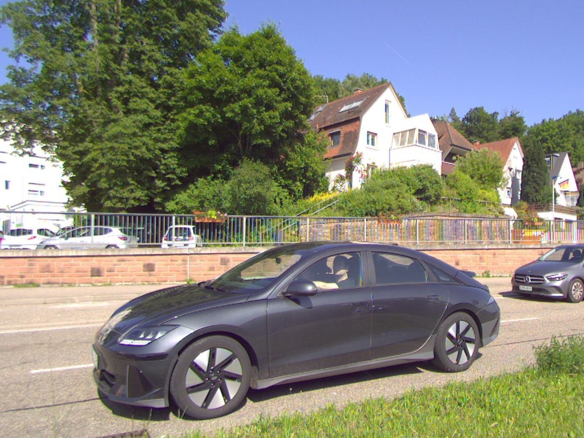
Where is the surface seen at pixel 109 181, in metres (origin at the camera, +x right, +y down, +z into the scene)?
(-10.18, -1.96, 27.37)

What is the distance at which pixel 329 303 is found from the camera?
4.59 metres

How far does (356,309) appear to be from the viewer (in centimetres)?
451

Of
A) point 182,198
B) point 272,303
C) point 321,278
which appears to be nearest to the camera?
point 272,303

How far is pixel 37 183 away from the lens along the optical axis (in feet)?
172

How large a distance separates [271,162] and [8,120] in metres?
15.1

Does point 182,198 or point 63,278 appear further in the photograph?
point 182,198

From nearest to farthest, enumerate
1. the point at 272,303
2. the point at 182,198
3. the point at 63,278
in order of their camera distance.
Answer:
the point at 272,303 → the point at 63,278 → the point at 182,198

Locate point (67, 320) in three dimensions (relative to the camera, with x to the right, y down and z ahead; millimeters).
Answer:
(-3976, 1741, 8623)

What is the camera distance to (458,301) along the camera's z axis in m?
5.23

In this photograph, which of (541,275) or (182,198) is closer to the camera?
(541,275)

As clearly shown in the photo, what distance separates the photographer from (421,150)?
35.3 meters

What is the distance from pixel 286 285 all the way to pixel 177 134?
86.5 feet

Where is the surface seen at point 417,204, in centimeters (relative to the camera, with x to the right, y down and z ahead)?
(715, -78, 2604)

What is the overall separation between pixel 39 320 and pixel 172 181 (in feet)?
78.1

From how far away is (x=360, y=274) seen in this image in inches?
204

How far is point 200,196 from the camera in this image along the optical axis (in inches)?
1090

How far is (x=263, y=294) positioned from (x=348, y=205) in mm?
20809

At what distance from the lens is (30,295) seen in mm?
11003

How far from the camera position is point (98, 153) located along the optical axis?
28.6 m

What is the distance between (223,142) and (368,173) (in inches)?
365

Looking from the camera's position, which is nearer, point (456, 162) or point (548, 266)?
point (548, 266)

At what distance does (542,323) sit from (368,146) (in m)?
27.9
